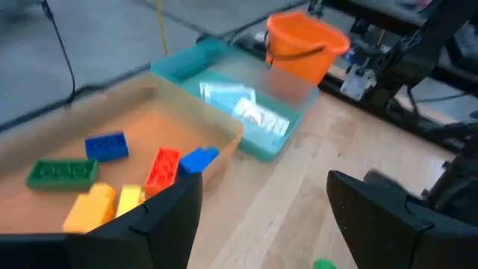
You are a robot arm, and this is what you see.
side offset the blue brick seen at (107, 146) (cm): 19 to the left
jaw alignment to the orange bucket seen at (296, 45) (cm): 9 to the right, then 6 up
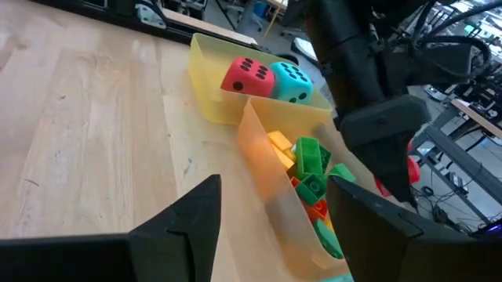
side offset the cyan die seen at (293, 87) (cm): 6 to the right
